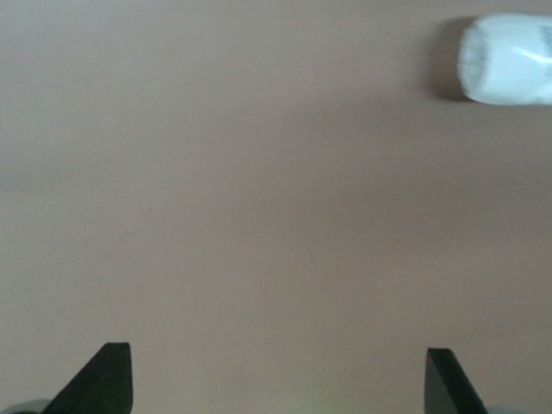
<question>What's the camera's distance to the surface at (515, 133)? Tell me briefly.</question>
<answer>From where the picture was taken, the surface at (515, 133) is about 0.479 metres away.</answer>
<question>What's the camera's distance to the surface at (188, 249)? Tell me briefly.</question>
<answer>From where the picture was taken, the surface at (188, 249) is about 0.527 metres away.</answer>
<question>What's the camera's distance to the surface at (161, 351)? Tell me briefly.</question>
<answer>From where the picture was taken, the surface at (161, 351) is about 0.584 metres away.</answer>
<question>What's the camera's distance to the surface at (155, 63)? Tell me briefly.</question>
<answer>From where the picture was taken, the surface at (155, 63) is about 0.444 metres away.</answer>
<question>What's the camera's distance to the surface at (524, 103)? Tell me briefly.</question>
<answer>From where the picture was taken, the surface at (524, 103) is about 0.407 metres away.</answer>
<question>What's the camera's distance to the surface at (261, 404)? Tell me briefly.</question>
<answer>From where the picture was taken, the surface at (261, 404) is about 0.625 metres away.</answer>
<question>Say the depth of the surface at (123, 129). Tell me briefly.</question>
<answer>The surface at (123, 129) sits 0.470 metres from the camera.</answer>
